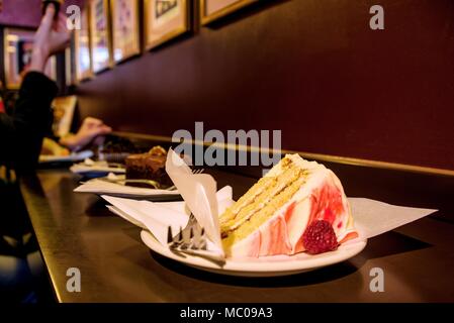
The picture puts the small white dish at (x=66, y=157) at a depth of 1.419 metres.
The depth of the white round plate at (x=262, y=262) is 0.560 metres.
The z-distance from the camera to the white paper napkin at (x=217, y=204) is 0.682 metres.
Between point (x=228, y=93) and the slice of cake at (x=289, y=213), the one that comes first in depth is the slice of cake at (x=289, y=213).
